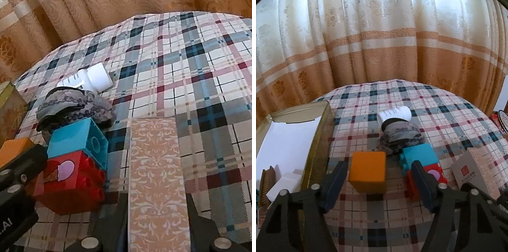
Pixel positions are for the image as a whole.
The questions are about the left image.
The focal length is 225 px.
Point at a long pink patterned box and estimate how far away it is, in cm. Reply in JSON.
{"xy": [157, 186], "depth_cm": 9.7}
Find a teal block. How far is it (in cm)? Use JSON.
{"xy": [78, 139], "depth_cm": 15.6}
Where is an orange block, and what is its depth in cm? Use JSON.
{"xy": [11, 152], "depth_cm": 16.5}
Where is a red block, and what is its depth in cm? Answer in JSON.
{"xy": [71, 183], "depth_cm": 13.2}
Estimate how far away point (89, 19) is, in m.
0.417
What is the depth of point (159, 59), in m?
0.248
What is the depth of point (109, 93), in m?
0.239
